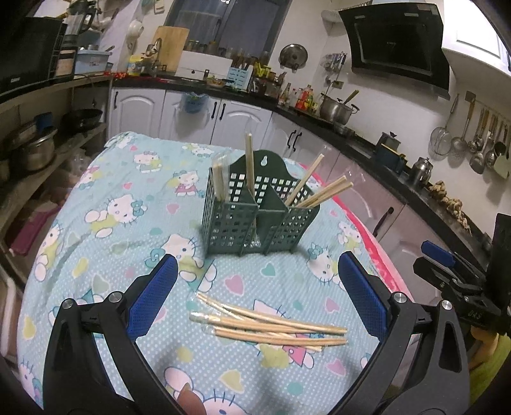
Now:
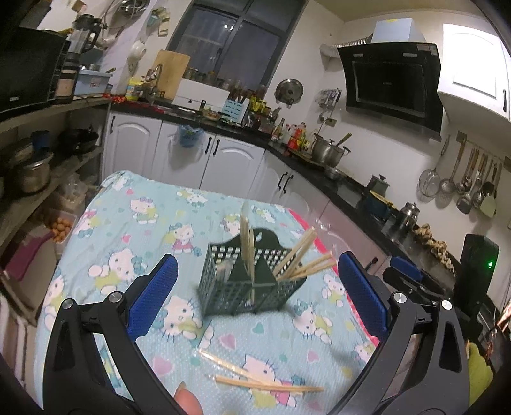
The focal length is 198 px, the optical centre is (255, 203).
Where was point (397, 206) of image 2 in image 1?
[409, 164]
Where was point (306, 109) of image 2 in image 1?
[312, 73]
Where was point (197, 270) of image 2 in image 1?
[200, 210]
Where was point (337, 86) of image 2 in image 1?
[341, 49]
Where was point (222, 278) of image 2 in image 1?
[223, 197]
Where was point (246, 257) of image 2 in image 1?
[251, 182]
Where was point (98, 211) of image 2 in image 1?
[100, 166]
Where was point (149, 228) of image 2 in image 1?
[152, 176]
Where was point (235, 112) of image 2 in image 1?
[239, 79]
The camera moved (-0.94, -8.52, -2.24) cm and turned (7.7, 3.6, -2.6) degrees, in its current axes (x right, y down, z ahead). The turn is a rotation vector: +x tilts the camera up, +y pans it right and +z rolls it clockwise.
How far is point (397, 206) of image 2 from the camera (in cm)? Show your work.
Same point in image 1: (409, 164)
Lens distortion: too large to triangulate
Depth by eye ≈ 100.5 cm
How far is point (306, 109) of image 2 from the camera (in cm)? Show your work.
Same point in image 1: (312, 73)
Lens distortion: too large to triangulate
Depth by eye ≈ 198.2 cm
